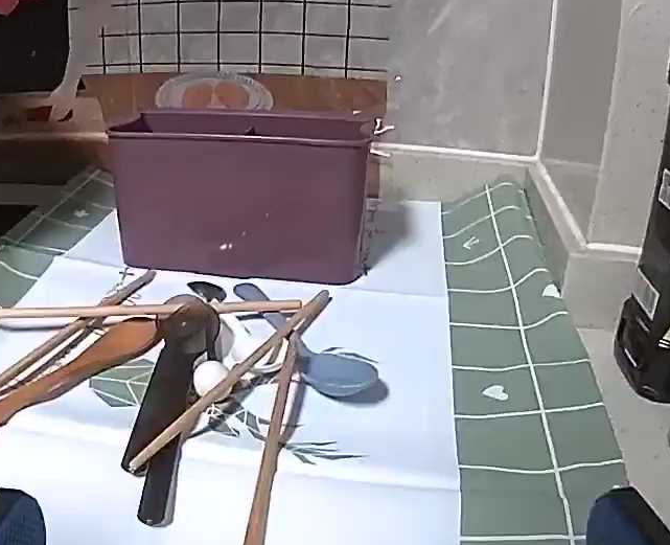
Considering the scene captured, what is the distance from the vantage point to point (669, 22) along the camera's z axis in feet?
1.118

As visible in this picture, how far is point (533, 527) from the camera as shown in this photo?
9.92 inches

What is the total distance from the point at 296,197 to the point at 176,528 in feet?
0.813

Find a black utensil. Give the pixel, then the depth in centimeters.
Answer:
(164, 422), 30.2 centimeters

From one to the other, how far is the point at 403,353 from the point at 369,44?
1.017 feet

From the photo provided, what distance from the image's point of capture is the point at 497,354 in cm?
38.8

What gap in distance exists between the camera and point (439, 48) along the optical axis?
554 mm

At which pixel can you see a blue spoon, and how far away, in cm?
(337, 375), 35.4 cm

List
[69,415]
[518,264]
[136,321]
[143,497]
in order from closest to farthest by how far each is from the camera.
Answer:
[143,497] → [69,415] → [136,321] → [518,264]

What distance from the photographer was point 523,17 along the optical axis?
1.741ft

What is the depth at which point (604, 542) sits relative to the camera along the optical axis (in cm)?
9.4

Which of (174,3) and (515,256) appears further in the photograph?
(174,3)

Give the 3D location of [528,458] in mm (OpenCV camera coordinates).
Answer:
(96, 91, 297)

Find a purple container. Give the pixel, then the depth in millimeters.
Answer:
(243, 207), 443 millimeters

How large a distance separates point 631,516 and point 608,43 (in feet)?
1.211

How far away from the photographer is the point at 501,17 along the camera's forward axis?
534 millimetres

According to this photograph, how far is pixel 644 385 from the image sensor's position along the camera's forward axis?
0.350m

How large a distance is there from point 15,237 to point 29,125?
20.2cm

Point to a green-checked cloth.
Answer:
[530,537]

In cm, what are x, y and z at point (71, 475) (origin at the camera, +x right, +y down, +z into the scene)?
(-12.3, 9.4, 27.2)

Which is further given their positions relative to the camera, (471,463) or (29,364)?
(29,364)
